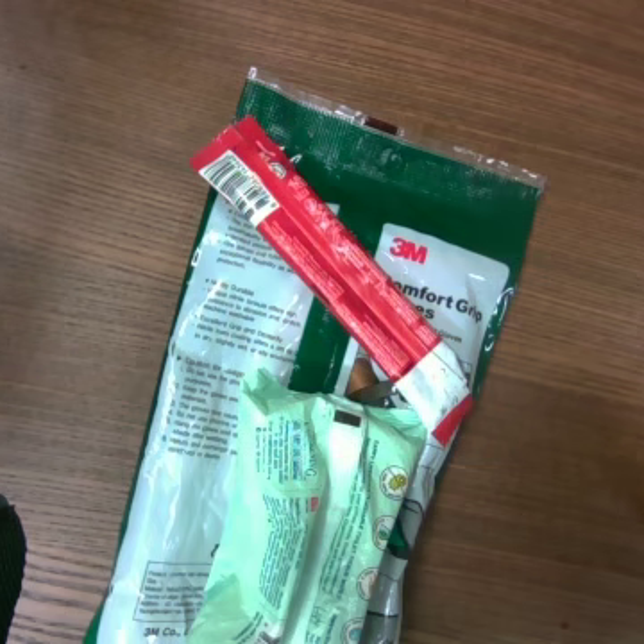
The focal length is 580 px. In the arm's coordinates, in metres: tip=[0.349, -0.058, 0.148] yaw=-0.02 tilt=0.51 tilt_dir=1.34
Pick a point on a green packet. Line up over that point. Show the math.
Green packet: at (328, 449)
Spot straight below the gripper: (311, 426)
Offset right in the image ~ 0.007 m
Offset up in the image ~ -0.009 m
Image right, in the arm's axes = (cos(yaw), sin(yaw)) = (cos(-0.02), sin(-0.02)) = (1.000, -0.020)
Image up, in the arm's axes = (-sin(yaw), cos(yaw)) = (0.020, 1.000)
Move = offset right * image right + offset up * image up = 0.007 * (1.000, -0.020) + (-0.009) * (0.020, 1.000) = (0.007, -0.009) m
Target = tip + move = (0.349, -0.058) + (0.007, -0.009) = (0.356, -0.067) m
Length of the move = sqrt(0.007**2 + (-0.009)**2) = 0.011 m
Lined up already (within 0.02 m)? 0.011 < 0.02, so yes
